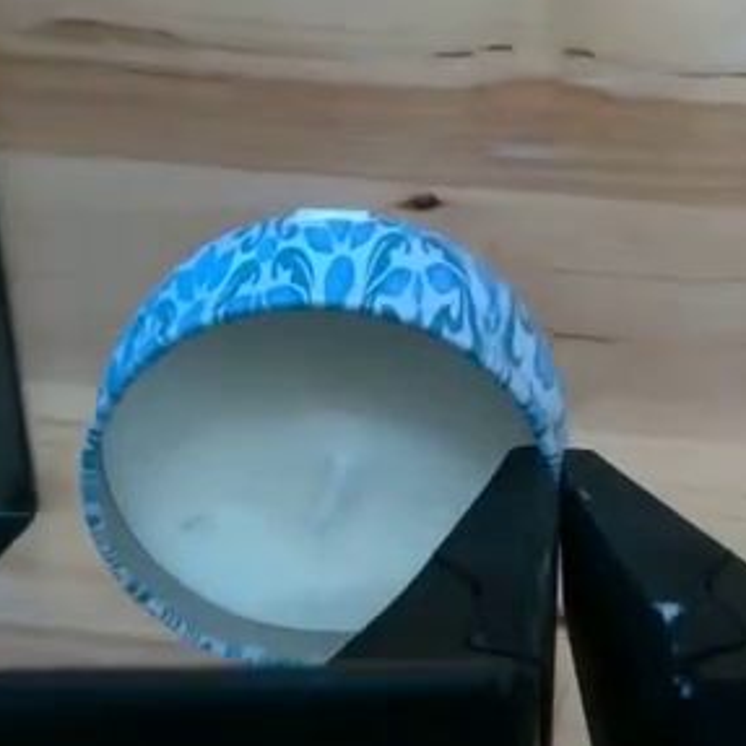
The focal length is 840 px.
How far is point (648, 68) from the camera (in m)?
0.14
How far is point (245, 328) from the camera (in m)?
0.11
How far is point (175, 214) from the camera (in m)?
0.15
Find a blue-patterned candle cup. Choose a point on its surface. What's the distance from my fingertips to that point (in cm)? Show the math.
Where the fingertips would meet: at (567, 479), depth ≈ 10.9 cm
Blue-patterned candle cup: at (328, 385), depth ≈ 11.5 cm
Forward = object depth − fingertip depth = 11.5 − 10.9 = 0.6 cm
Right of the fingertips ≈ -3.2 cm
Down from the fingertips ≈ -1.2 cm
Straight-line distance = √(forward² + right² + down²) = √(0.6² + (-3.2)² + (-1.2)²) = 3.5 cm
